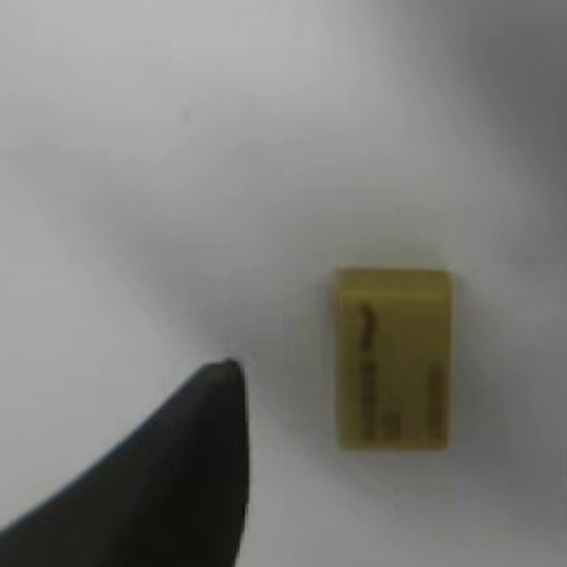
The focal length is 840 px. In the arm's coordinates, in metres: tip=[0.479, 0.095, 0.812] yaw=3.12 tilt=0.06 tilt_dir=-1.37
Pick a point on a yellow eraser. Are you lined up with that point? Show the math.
Yellow eraser: at (396, 360)
Where the gripper would land: (409, 326)
Offset right in the picture: about -0.002 m
Offset up in the picture: about -0.007 m
Picture right, in the arm's axes = (cos(yaw), sin(yaw)) = (cos(3.12), sin(3.12)) = (-1.000, 0.022)
Picture up, in the arm's axes = (-sin(yaw), cos(yaw)) = (-0.022, -1.000)
Move = offset right * picture right + offset up * picture up = -0.002 * (-1.000, 0.022) + (-0.007) * (-0.022, -1.000) = (0.002, 0.007) m
Goal = tip + move = (0.479, 0.095) + (0.002, 0.007) = (0.481, 0.102) m
Distance to move = sqrt(0.002^2 + 0.007^2) = 0.007 m
Lined up (within 0.02 m)? 0.007 < 0.02, so yes
